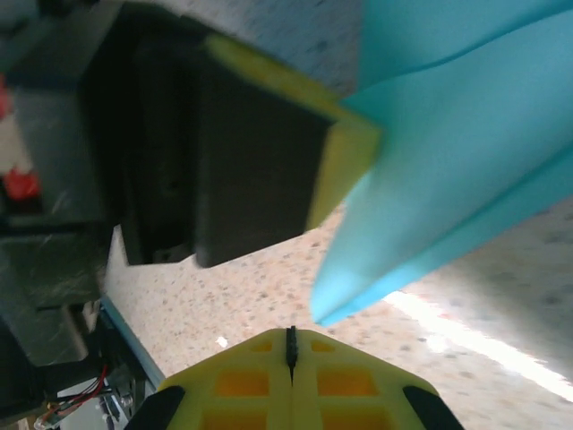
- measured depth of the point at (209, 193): 3.5 inches
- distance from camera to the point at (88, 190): 2.3 inches
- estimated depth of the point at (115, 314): 15.0 inches
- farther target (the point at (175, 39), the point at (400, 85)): the point at (400, 85)
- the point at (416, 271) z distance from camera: 4.7 inches
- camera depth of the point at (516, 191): 3.8 inches
